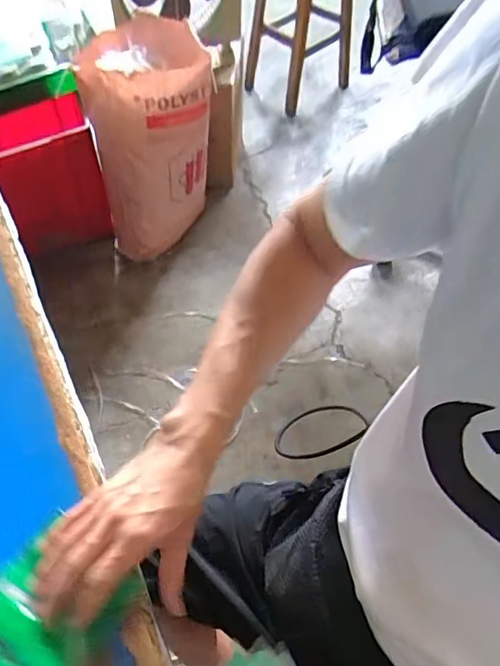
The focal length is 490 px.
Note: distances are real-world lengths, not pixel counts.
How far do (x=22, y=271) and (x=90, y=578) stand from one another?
418mm

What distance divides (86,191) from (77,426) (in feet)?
4.15

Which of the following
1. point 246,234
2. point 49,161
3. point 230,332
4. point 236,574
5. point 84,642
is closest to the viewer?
point 84,642

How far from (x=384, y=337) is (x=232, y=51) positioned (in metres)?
0.92

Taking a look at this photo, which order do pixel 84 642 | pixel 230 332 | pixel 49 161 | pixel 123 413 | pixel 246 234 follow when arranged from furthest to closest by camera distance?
pixel 246 234 → pixel 49 161 → pixel 123 413 → pixel 230 332 → pixel 84 642

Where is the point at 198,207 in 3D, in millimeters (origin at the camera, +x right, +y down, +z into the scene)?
(-190, -365, 1658)

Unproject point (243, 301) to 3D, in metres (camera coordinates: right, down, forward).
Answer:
(-0.012, -0.020, 0.439)

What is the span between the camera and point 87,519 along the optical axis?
0.34m

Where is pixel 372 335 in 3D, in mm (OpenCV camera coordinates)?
(298, 32, 1413)

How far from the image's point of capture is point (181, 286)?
1623 mm

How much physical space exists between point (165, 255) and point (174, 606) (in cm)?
137.6

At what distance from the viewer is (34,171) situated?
4.772 ft

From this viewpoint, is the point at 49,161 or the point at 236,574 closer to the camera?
the point at 236,574

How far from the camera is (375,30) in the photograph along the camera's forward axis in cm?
141.9

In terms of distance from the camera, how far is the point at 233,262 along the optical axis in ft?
5.56

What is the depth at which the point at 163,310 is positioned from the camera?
1573mm

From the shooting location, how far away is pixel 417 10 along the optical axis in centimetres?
135.0

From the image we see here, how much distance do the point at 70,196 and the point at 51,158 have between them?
0.11 meters

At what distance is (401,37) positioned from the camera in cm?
130.6

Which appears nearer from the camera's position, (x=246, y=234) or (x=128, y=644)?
(x=128, y=644)

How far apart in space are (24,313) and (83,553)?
0.32 m

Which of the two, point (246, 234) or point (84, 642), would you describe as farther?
point (246, 234)

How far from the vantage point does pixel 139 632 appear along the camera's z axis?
12.78 inches
